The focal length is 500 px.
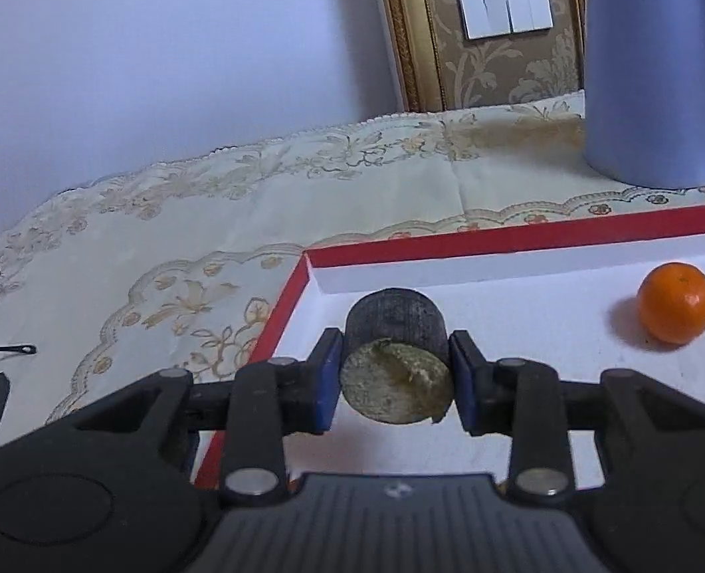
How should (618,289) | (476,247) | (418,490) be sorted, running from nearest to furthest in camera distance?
(418,490), (618,289), (476,247)

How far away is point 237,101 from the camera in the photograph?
2.913 ft

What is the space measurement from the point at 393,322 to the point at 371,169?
382 millimetres

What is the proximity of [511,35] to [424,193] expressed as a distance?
0.547 m

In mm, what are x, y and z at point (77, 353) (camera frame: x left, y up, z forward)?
(213, -58, 340)

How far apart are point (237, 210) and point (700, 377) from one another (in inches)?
16.61

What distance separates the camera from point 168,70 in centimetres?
84.4

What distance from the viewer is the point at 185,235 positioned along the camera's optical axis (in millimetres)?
463

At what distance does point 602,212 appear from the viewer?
13.19 inches

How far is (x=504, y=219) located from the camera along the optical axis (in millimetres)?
356

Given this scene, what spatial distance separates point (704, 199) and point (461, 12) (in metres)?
0.605

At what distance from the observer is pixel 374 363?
0.128m

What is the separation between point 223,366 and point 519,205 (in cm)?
24.9

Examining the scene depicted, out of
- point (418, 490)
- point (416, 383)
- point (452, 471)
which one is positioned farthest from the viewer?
point (452, 471)

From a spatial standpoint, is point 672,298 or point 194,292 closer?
point 672,298

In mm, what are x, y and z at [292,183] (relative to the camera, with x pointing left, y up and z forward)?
(63, 105, 503)

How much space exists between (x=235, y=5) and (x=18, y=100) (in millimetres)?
525

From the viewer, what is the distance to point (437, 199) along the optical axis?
408 mm

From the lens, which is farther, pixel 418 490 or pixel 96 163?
pixel 96 163

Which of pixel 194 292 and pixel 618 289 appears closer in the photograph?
pixel 618 289

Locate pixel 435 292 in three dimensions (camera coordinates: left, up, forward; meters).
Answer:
(-0.051, -0.004, 0.303)

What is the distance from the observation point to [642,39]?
287mm

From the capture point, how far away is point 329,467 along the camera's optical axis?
22.0cm
